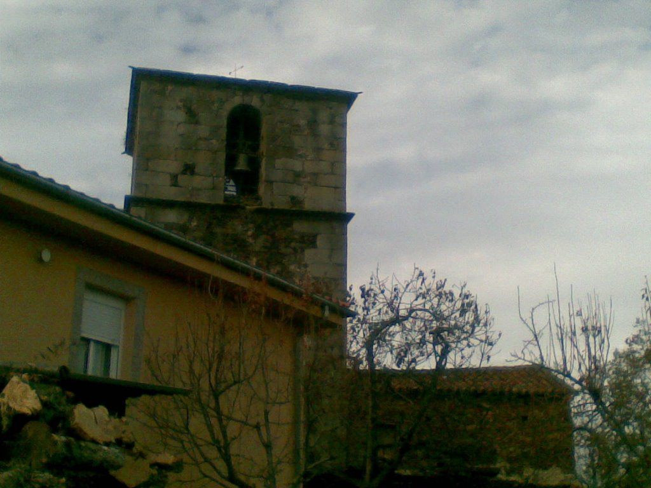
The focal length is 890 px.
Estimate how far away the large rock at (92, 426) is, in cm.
641.8
